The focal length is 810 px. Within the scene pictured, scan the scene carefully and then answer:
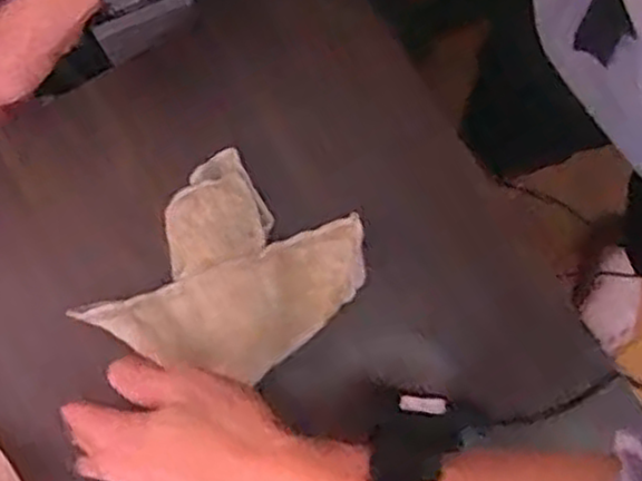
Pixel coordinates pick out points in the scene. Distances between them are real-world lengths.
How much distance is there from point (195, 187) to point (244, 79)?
19.8 centimetres

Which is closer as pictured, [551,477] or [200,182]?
[551,477]

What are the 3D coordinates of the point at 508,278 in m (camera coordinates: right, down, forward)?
(0.186, 0.038, 0.805)

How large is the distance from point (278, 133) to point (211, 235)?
0.228 metres

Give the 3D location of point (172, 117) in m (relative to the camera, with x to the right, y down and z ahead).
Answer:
(-0.137, -0.114, 0.745)

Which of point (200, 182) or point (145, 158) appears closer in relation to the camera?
point (200, 182)

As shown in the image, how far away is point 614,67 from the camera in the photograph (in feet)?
2.066

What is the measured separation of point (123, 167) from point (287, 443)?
0.360m

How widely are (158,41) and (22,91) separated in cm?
16.0

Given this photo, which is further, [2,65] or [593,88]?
[593,88]

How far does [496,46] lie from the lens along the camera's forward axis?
33.95 inches

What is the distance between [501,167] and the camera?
0.888 meters

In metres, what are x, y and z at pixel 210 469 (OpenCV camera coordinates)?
(-0.058, 0.119, 0.441)

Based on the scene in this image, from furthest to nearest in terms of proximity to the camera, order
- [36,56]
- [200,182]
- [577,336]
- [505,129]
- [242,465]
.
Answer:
1. [505,129]
2. [577,336]
3. [200,182]
4. [36,56]
5. [242,465]

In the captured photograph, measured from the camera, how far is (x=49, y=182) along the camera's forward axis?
0.691 m

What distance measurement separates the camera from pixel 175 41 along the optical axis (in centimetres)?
71.4

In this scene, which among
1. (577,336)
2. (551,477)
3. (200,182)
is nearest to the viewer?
(551,477)

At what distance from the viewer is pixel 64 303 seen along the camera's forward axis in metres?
0.688

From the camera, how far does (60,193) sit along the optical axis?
696 millimetres

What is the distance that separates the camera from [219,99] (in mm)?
763

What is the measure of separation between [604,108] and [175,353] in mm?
410

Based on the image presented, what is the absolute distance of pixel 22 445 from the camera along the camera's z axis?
62.3 centimetres

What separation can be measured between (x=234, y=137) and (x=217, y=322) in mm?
254
